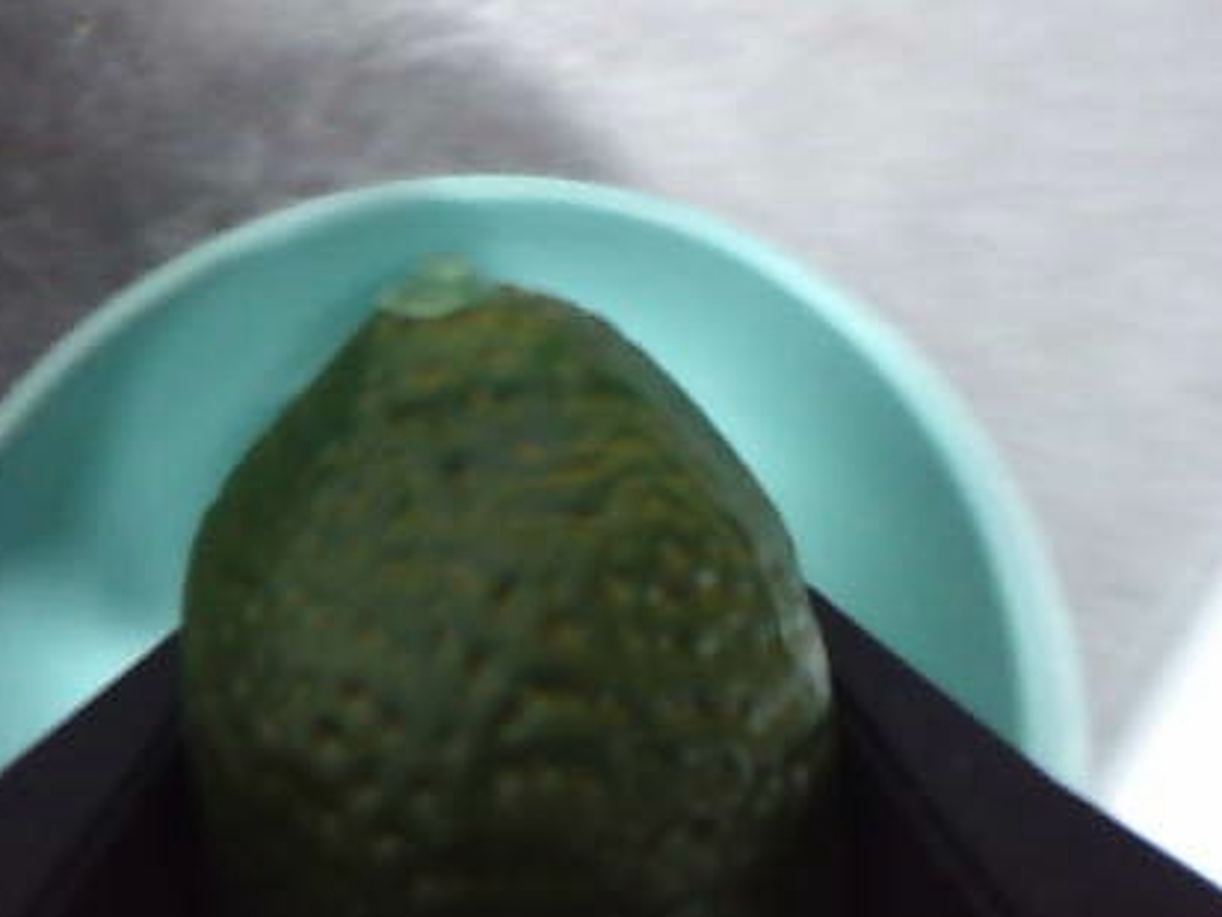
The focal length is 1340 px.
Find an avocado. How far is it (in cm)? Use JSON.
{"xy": [510, 720], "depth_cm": 7.8}
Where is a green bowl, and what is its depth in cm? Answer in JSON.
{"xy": [36, 578], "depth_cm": 14.1}
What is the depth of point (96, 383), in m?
0.141
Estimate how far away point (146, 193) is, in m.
0.184
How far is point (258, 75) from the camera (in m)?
0.187
